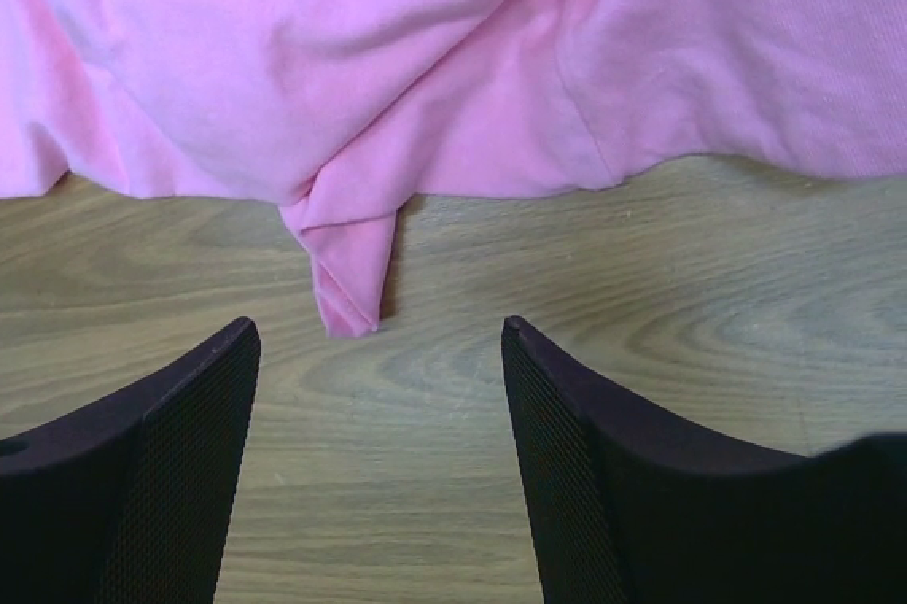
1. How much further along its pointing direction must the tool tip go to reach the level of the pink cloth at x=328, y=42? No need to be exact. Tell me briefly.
86 mm forward.
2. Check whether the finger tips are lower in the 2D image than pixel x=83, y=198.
Yes.
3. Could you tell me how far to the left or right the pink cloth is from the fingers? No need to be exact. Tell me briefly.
Estimate: 15 mm to the left.
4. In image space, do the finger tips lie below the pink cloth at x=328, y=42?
Yes.
